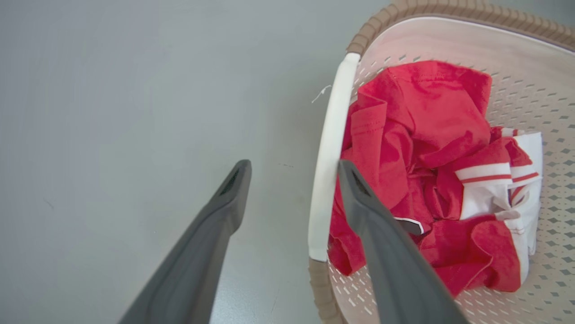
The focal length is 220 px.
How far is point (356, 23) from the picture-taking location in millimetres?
298

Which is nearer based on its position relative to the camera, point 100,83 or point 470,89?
point 470,89

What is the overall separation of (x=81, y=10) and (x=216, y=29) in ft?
0.640

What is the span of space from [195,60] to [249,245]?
243 mm

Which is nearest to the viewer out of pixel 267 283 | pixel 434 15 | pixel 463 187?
pixel 434 15

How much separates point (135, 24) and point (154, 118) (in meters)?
0.135

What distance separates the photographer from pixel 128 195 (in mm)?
260

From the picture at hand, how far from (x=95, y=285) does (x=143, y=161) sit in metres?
0.157

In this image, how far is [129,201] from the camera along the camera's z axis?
0.259m

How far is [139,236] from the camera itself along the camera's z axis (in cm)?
25.5

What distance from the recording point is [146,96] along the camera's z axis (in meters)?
0.275

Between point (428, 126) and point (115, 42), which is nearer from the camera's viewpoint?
point (428, 126)

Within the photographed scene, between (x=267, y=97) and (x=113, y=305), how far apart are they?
310mm

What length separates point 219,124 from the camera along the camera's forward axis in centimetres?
27.5

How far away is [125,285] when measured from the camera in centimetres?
24.7

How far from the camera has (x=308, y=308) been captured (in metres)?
0.254

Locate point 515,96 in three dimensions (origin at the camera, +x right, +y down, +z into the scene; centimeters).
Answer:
(20.7, -5.2, 18.9)

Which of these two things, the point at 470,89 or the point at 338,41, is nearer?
the point at 470,89

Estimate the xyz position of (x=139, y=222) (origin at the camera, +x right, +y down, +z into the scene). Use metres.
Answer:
(-0.177, 0.082, 0.256)

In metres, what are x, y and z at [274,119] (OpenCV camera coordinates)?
(-0.016, -0.044, 0.279)

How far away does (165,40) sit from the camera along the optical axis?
285mm

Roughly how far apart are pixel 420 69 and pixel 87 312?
0.434m

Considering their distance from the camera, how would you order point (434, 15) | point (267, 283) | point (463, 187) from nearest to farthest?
point (434, 15)
point (463, 187)
point (267, 283)
